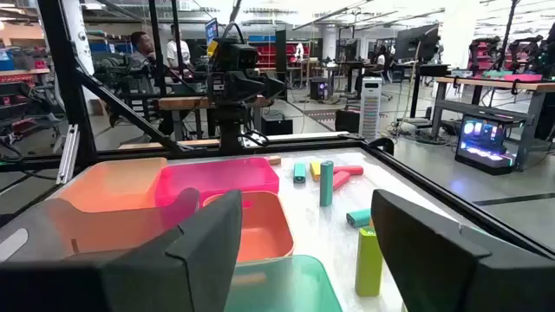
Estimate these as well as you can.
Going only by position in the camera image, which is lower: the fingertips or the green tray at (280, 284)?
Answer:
the green tray at (280, 284)
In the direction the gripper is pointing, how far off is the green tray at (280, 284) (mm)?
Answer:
109 mm
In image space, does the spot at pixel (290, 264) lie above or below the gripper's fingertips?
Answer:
below
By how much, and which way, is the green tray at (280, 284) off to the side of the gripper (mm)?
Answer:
8 mm left
